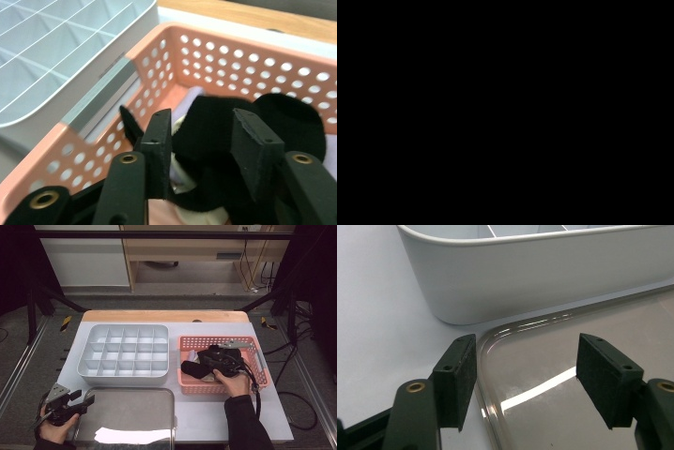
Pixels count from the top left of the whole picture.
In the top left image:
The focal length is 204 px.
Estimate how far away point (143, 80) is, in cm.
20.6
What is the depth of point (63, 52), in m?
0.293
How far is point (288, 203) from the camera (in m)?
0.066
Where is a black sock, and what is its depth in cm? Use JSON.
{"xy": [287, 116], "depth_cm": 20.2}
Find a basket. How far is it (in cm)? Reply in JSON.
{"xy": [269, 56], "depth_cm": 18.3}
